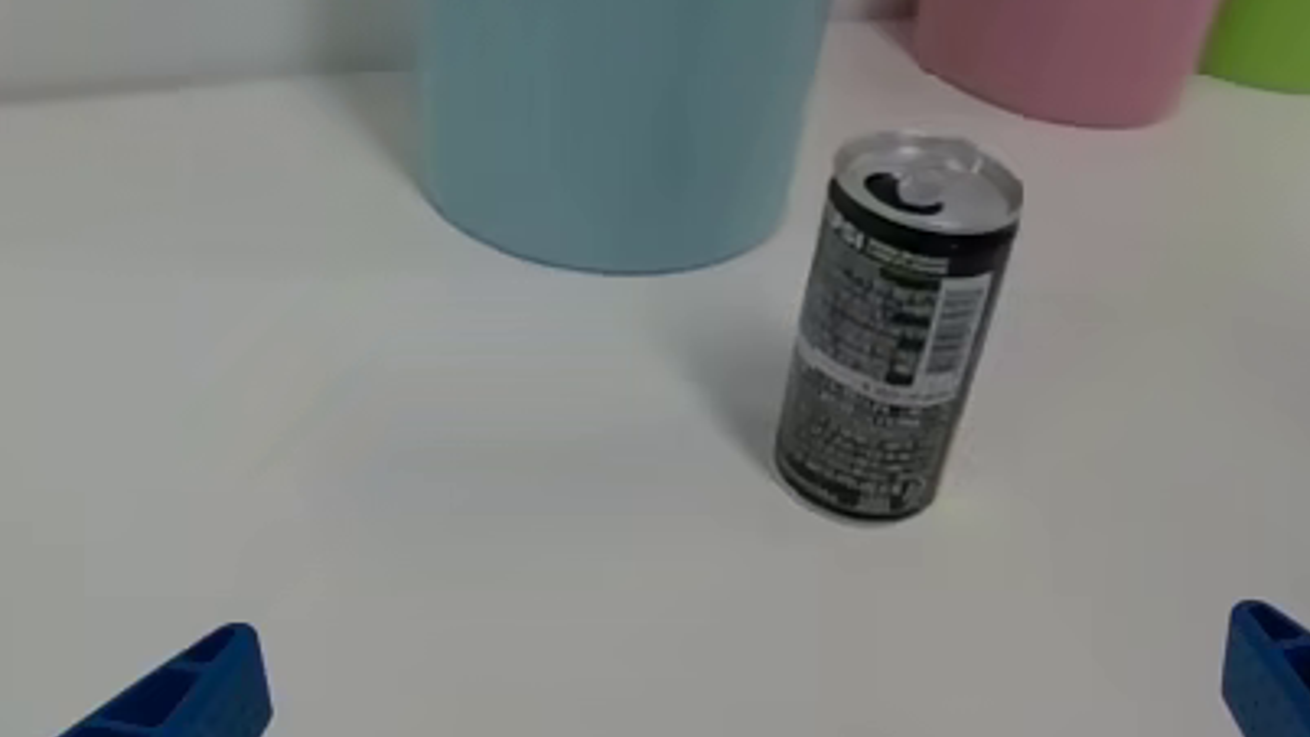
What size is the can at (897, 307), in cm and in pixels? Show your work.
Actual size ≈ 11.3 cm
Edge pixels: (846, 516), (940, 137)
Size in the image = sqrt((940 - 846)^2 + (516 - 137)^2) = 390 px
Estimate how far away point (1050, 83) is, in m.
0.64
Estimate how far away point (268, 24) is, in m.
0.55
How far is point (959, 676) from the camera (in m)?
0.33
